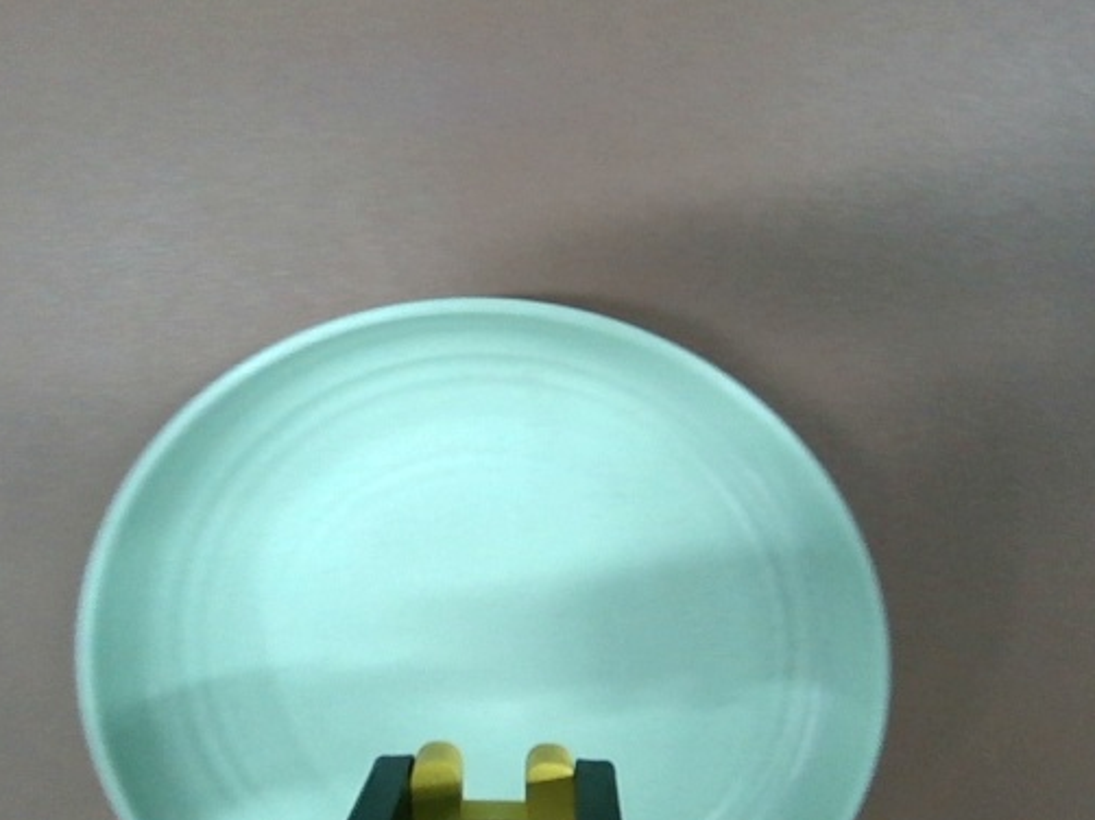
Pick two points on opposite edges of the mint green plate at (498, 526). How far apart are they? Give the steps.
Physical span ≈ 18.9 cm
Opposite edges: (84, 592), (880, 603)
Apparent span = √((880 − 84)² + (603 − 592)²) = 796 px
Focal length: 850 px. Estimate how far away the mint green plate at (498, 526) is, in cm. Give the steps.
Distance from the camera = focal length × physical span ÷ apparent span = 850 × 18.9 ÷ 796 = 20.2 cm
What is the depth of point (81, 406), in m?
0.21
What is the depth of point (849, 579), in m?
0.20
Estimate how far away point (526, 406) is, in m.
0.21
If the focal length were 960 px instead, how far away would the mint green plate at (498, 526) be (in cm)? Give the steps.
Distance from the camera = focal length × physical span ÷ apparent span = 960 × 18.9 ÷ 796 = 22.8 cm
